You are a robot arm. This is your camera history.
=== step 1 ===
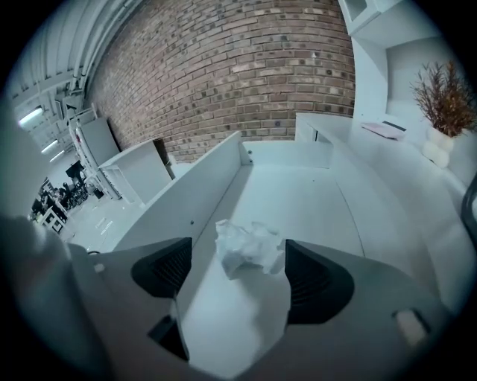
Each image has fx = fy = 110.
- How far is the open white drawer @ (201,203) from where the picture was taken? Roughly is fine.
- 196 millimeters.
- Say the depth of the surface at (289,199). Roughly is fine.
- 230 millimeters.
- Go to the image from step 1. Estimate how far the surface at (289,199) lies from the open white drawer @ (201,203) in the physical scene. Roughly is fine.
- 182 millimeters.
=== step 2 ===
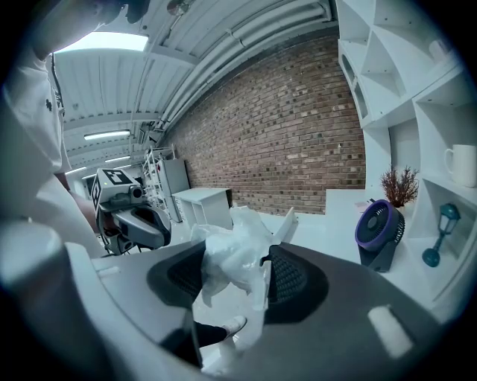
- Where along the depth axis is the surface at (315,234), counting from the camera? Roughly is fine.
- 576 millimeters.
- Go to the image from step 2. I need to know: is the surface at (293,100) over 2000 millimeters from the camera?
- No.
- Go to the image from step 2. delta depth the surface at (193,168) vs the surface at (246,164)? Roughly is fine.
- 974 millimeters.
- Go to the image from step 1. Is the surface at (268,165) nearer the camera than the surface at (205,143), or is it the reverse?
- The surface at (268,165).
